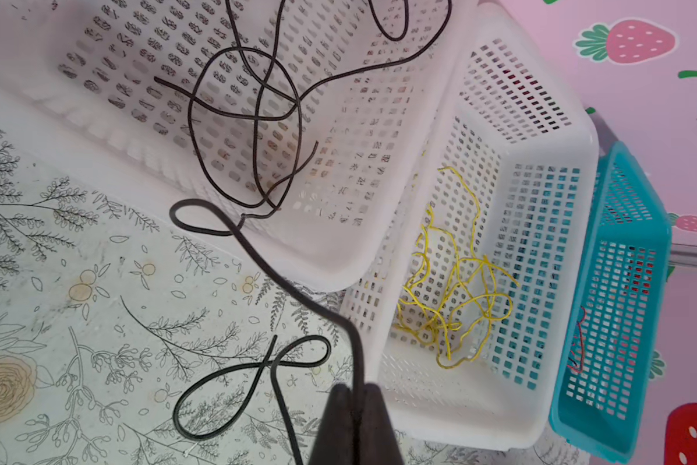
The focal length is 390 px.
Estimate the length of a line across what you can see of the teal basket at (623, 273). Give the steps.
Real size ≈ 35.4 cm
Opposite edges: (588, 451), (643, 172)
Size in the image = √((643 - 588)² + (451 - 172)²) = 284 px
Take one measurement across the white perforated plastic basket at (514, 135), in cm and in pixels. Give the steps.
Real size ≈ 35.2 cm
Opposite edges: (424, 438), (530, 39)
Size in the image = √((530 - 424)² + (438 - 39)²) = 413 px
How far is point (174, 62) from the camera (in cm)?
29.2
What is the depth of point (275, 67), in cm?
33.7
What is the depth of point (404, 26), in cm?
36.6
